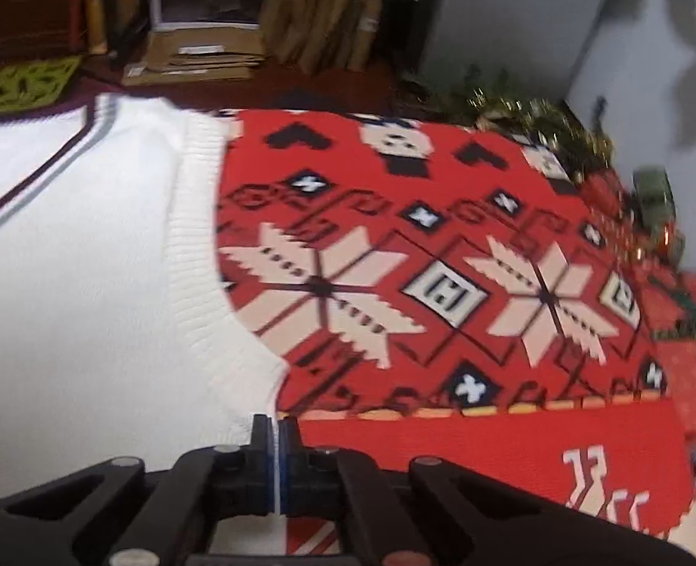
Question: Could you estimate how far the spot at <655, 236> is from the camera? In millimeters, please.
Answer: 912 millimeters

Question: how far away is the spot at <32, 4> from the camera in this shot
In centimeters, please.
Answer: 106.1 centimeters

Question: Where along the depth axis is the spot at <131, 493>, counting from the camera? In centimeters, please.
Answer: 7.0 centimeters

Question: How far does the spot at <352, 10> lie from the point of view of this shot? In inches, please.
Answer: 47.9 inches

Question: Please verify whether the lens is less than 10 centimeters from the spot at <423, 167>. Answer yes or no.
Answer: No

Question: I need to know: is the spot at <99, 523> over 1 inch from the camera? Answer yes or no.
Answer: Yes

